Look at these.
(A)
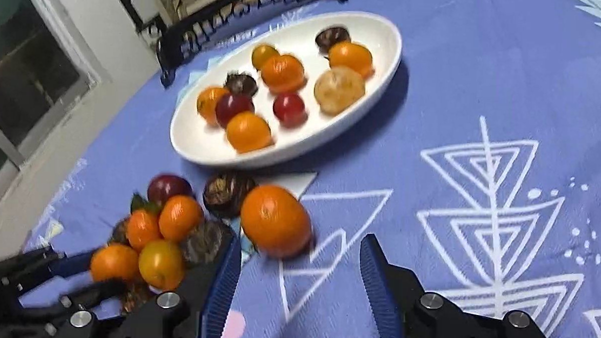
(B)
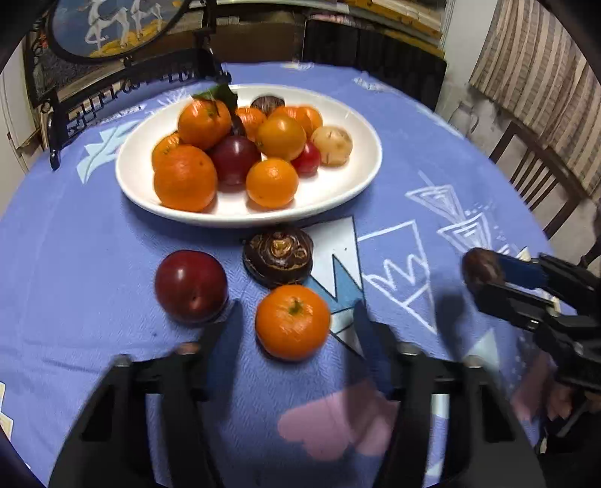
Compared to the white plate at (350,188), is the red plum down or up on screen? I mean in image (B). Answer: down
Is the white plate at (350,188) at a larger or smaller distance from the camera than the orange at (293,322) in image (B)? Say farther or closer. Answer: farther
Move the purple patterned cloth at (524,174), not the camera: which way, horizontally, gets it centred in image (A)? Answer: left
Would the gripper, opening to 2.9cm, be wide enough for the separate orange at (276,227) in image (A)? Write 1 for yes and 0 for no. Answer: 0
